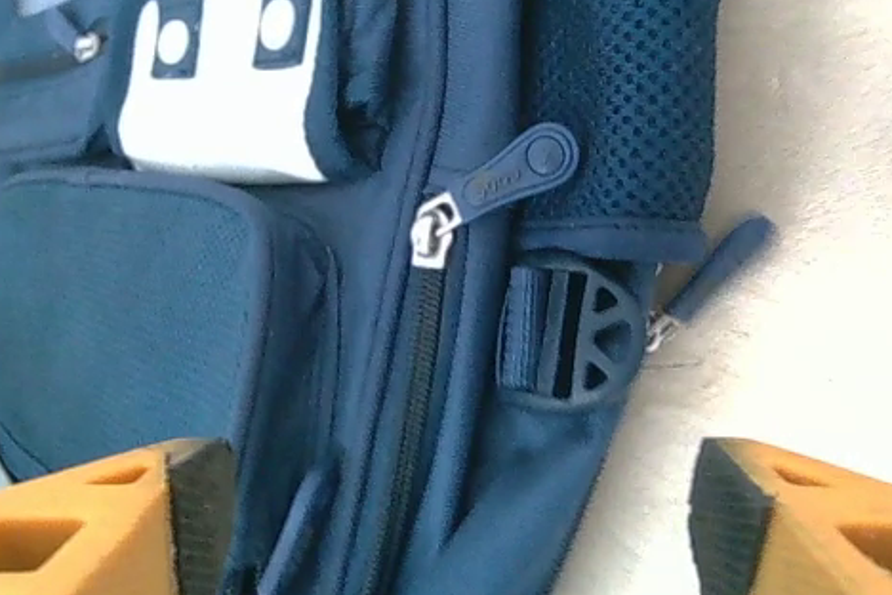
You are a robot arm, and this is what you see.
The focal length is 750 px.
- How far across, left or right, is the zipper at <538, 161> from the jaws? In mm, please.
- right by 14 millimetres
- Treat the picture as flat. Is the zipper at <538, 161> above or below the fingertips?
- above
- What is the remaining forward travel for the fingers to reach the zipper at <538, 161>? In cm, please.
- 7.3 centimetres
